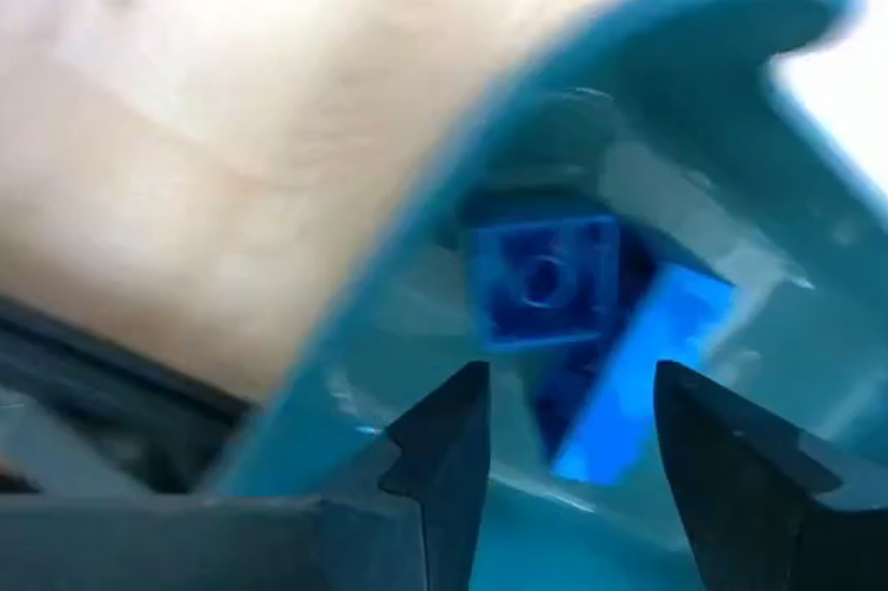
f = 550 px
**Question:** From the tips of the fingers, how far forward along the approach axis is the teal bin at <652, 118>?
A. 0.007 meters B. 0.027 meters C. 0.055 meters D. 0.013 meters
**Answer:** C

**Question:** Report the distance the blue block at <540, 238> lies ahead of the fingertips along the gripper's heading.
A. 0.035 meters B. 0.012 meters C. 0.025 meters D. 0.017 meters
**Answer:** A

**Question:** Looking at the image, is the teal bin situated on the gripper's left or right?
A. right B. left
**Answer:** A

**Question:** lateral delta fingertips to the blue block at <540, 238>
**Answer:** 0.004 meters left

